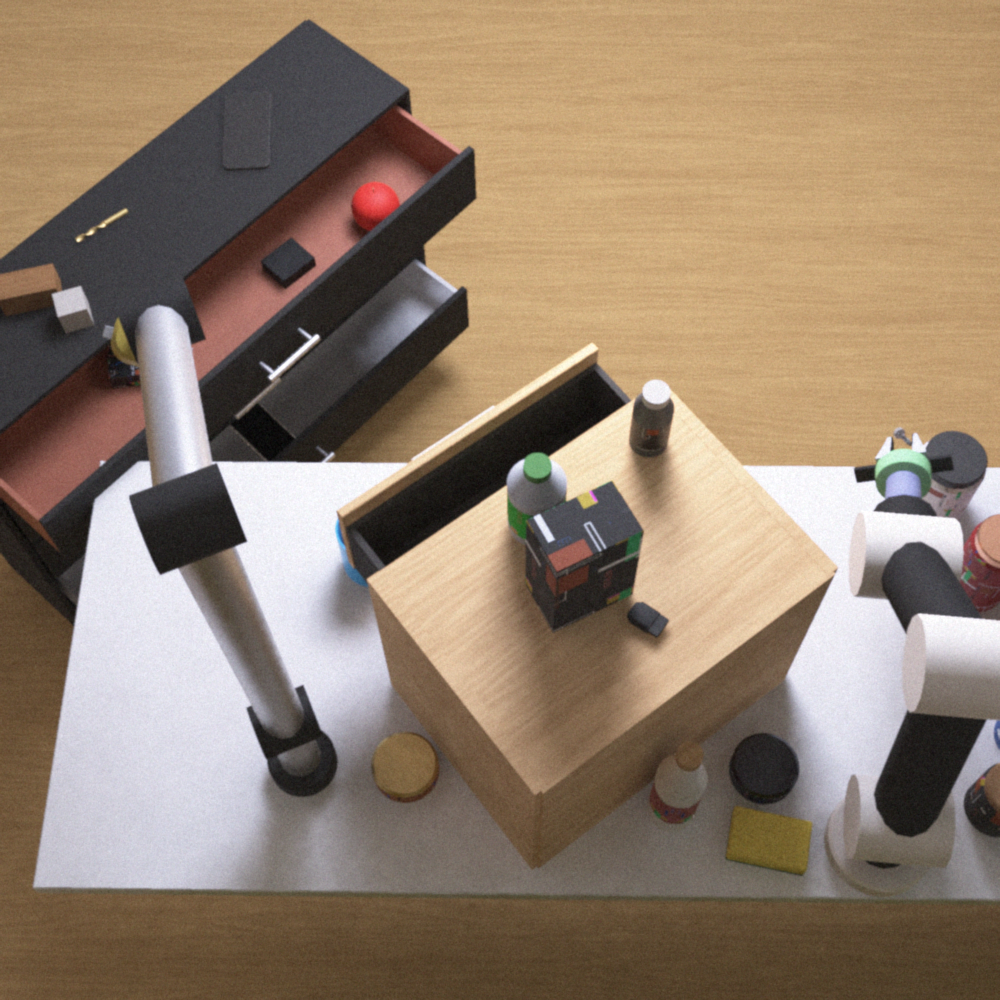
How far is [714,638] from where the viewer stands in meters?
1.560

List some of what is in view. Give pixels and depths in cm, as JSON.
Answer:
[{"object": "box", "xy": [582, 555], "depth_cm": 142.9}, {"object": "bottle", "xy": [678, 788], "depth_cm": 166.9}]

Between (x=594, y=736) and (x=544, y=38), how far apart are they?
7.122 ft

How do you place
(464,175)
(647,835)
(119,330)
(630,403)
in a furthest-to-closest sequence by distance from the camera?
1. (464,175)
2. (647,835)
3. (630,403)
4. (119,330)

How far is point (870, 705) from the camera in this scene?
1882 mm

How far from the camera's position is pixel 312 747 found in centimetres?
176.0

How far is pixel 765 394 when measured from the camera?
2.833 metres

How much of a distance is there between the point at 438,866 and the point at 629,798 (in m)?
0.254

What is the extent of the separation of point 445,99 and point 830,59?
863 millimetres

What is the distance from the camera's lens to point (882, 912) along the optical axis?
7.816 ft

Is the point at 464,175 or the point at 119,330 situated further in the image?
the point at 464,175

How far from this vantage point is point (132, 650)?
6.323 ft

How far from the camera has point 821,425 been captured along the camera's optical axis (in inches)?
110.24

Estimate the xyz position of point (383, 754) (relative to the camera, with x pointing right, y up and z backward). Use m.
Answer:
(-0.147, -0.321, -1.823)

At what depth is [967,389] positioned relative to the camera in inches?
111.54

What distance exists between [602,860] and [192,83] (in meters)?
2.131

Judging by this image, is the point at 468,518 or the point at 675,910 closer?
the point at 468,518

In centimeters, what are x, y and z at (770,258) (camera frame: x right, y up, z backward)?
(55.7, 49.7, -298.0)
